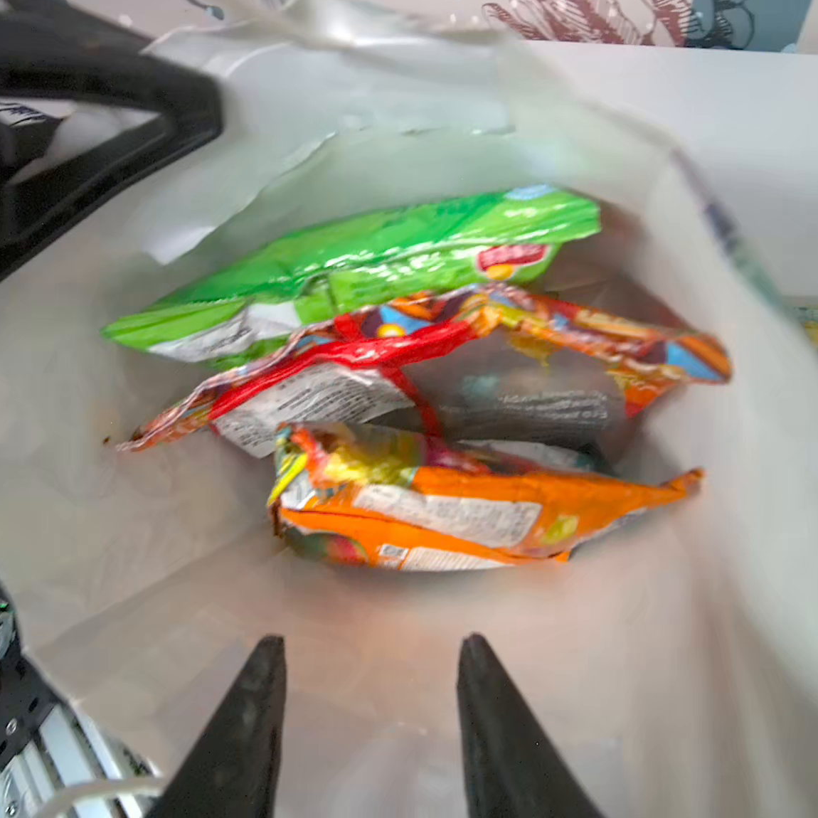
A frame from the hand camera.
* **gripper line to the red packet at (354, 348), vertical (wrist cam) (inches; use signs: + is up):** 0.9
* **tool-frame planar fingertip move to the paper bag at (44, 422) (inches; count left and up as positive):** 4.5, 0.1
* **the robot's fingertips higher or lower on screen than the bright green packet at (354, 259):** lower
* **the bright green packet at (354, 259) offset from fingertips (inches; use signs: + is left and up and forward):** 0.2, 2.1, 3.5
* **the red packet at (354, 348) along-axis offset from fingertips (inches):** 3.7
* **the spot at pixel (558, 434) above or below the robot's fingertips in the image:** above
